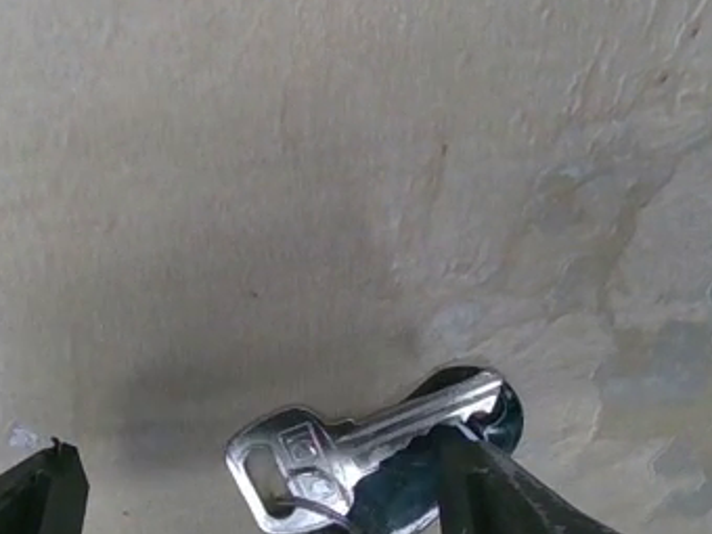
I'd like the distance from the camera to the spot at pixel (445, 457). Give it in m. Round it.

The spot at pixel (445, 457) sits about 0.17 metres away.

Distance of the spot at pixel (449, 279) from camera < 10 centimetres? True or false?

False

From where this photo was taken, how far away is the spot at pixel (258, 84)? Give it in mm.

It's roughly 148 millimetres from the lens.

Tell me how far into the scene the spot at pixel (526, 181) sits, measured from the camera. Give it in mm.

Close to 161 millimetres.

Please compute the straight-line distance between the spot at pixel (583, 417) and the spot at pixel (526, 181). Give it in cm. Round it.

About 5 centimetres, straight-line.

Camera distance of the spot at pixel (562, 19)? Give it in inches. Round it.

Roughly 6 inches.

